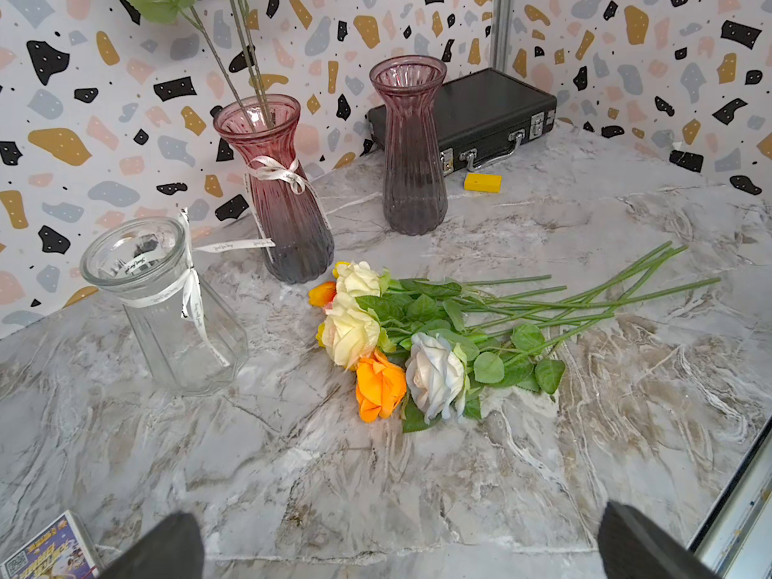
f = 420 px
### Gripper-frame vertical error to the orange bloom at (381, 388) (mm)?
Go 188 millimetres down.

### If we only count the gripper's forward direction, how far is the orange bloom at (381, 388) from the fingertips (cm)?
That'd be 28 centimetres.

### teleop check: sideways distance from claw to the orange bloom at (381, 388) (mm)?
Best guess: 20 millimetres to the left.

